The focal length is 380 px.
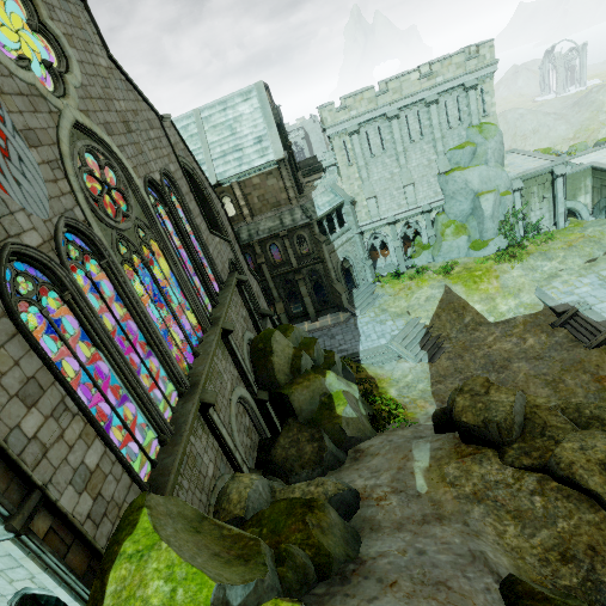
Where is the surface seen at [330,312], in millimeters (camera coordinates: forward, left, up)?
(36370, -2471, -868)

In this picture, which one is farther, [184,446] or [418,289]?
[418,289]

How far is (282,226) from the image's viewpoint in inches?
1287

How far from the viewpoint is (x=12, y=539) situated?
6449mm

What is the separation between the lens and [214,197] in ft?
80.8

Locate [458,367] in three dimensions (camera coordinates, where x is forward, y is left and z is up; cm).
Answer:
(2751, -1067, -445)

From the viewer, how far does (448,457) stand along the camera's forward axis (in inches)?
584

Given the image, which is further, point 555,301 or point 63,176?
point 555,301

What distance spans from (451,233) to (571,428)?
969 inches

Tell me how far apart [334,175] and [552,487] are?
3286 centimetres

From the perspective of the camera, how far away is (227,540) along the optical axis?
7.73 m

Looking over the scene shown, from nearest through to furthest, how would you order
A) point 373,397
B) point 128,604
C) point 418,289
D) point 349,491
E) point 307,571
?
point 128,604 < point 307,571 < point 349,491 < point 373,397 < point 418,289

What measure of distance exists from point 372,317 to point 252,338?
14.7 metres

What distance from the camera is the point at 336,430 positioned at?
18.9 m

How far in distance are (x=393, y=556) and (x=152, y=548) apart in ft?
19.4

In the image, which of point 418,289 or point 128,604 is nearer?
point 128,604

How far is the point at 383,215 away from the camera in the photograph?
3594 cm

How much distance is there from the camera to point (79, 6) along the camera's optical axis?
46.1ft

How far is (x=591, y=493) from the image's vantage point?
11.5m

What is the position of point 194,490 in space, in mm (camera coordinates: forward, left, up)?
(11703, 3403, -5809)

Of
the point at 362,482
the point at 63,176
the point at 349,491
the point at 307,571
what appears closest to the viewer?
the point at 307,571

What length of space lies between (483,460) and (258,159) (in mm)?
26381

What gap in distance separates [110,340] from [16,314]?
114 inches
